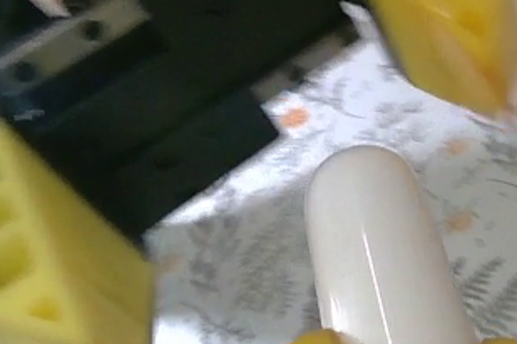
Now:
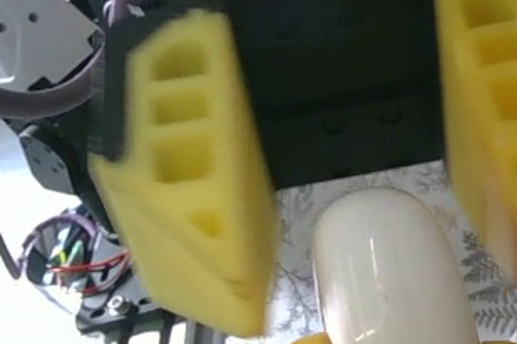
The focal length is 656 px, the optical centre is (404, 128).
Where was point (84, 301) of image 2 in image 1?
out of view
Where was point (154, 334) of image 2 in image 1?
out of view
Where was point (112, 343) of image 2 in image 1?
out of view
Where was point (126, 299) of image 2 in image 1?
out of view
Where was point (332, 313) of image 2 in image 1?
on the gripper
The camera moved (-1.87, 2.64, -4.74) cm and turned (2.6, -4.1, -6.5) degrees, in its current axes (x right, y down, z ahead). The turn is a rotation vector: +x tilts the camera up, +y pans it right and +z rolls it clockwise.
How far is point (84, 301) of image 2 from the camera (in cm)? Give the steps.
In image 1: out of view, so can't triangulate
Depth by eye ~ 44.4 cm
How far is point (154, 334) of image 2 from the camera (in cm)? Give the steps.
In image 1: out of view, so can't triangulate
Depth by eye ~ 42.0 cm
